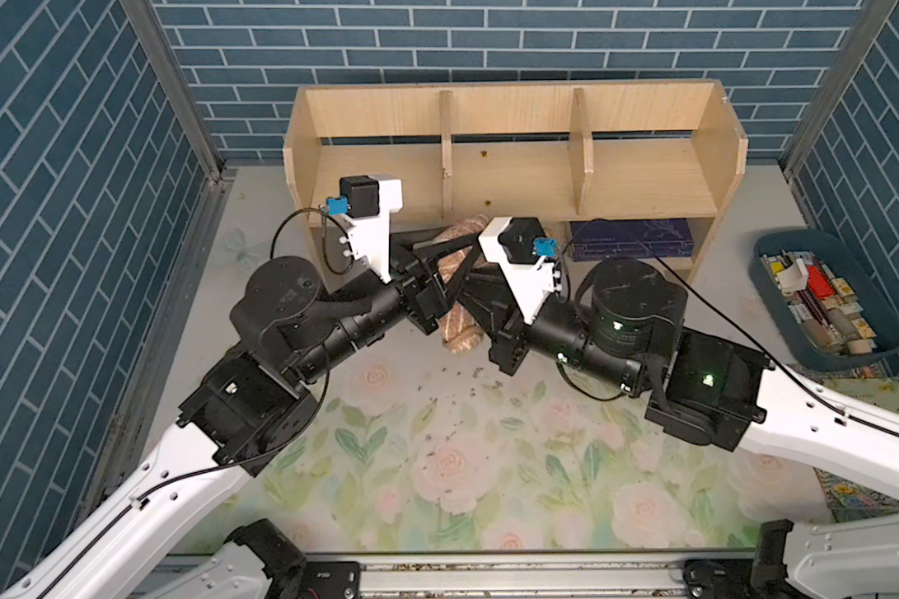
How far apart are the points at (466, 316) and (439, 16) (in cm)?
60.3
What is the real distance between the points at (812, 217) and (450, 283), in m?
0.949
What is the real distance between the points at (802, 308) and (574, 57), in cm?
57.1
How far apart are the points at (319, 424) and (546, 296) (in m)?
0.512
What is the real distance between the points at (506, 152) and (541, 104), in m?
0.098
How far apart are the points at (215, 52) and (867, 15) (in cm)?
110.5
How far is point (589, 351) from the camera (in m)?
0.516
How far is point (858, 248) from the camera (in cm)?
106.3
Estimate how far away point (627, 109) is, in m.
0.860
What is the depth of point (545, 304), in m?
0.540
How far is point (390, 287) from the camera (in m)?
0.537
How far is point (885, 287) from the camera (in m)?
0.998
